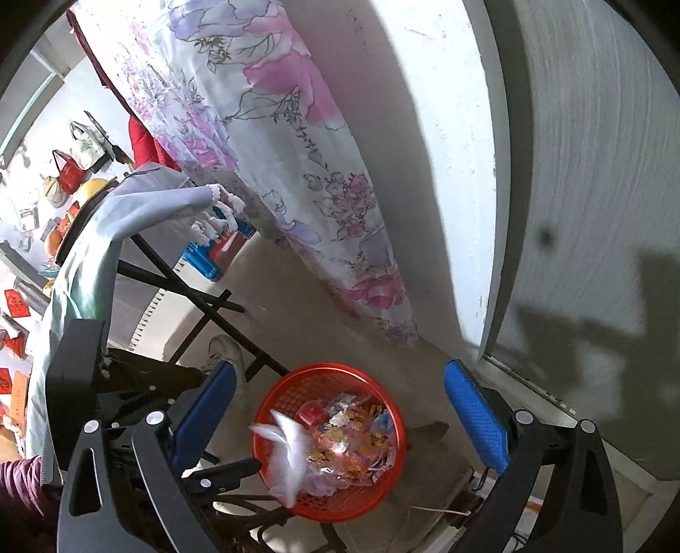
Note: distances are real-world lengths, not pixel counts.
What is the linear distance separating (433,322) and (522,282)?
0.888 feet

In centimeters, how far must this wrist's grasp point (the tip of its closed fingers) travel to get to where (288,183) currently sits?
12.3

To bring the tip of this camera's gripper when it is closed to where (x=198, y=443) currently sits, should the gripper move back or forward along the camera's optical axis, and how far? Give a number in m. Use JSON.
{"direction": "back", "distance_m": 0.061}

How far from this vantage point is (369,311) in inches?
12.56

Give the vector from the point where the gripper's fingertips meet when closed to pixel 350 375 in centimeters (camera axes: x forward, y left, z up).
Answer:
(18.4, -1.0, -7.0)

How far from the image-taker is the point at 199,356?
1.017 metres

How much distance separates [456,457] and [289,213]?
2.071 ft

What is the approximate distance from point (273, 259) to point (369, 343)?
0.648 meters

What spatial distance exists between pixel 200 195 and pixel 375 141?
6.79 inches

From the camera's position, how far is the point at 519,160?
0.149m

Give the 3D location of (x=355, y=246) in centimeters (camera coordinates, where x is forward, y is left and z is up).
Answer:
(22.7, -1.3, 3.8)

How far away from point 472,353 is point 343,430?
13.25 inches

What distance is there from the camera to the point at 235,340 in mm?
755

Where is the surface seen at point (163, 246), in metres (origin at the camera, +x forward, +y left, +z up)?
(0.871, 0.720, 0.173)

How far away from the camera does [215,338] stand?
0.726 metres

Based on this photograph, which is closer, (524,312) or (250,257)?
(524,312)

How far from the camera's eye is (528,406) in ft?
1.510

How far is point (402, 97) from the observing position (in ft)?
0.466

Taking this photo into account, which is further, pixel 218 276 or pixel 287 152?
pixel 218 276

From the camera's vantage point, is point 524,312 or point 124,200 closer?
point 124,200

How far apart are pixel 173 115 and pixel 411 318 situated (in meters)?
0.530

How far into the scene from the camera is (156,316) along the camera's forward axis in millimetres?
1448

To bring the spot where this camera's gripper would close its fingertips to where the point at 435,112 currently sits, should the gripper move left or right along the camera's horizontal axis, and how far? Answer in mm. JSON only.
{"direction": "right", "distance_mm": 62}

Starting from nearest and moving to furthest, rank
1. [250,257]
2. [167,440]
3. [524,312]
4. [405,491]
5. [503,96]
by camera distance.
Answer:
[167,440]
[503,96]
[524,312]
[405,491]
[250,257]

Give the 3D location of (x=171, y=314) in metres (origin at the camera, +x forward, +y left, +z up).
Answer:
(1.384, 1.066, -0.158)

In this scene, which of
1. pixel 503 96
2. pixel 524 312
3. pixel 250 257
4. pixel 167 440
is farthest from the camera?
pixel 250 257

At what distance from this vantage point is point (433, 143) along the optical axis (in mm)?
163
